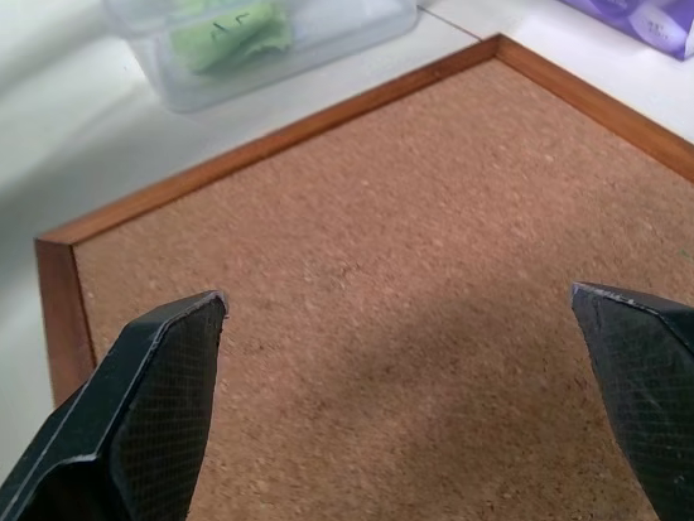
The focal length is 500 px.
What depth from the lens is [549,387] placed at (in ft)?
0.551

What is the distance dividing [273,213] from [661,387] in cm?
20.1

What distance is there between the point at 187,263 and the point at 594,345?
191 mm

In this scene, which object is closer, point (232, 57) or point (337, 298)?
point (337, 298)

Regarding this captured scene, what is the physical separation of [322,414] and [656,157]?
19.5cm

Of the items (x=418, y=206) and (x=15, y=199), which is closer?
(x=418, y=206)

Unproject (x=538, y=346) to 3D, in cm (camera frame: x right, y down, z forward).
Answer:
(7.0, 3.1, 17.9)

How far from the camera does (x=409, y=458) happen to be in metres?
0.161

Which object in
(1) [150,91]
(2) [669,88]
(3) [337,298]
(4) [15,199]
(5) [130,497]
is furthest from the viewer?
(1) [150,91]

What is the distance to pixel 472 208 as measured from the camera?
0.752ft

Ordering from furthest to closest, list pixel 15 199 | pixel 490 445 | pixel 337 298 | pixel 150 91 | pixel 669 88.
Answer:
pixel 150 91 → pixel 15 199 → pixel 669 88 → pixel 337 298 → pixel 490 445

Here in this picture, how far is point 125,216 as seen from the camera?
0.262 meters

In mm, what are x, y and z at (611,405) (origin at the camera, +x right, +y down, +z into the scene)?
(46, 25, 84)

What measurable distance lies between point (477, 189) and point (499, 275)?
5.3 centimetres

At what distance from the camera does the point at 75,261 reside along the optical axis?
25.0 centimetres

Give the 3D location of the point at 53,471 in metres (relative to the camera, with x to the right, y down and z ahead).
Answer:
(-0.033, 0.023, 0.054)

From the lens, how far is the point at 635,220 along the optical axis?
210 millimetres

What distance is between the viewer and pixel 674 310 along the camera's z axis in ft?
0.238

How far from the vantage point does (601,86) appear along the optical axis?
0.957 ft

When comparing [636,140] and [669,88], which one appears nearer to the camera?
[636,140]

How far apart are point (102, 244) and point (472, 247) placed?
185 mm

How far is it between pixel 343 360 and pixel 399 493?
0.053 metres

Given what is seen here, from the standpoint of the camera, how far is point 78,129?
0.367 metres
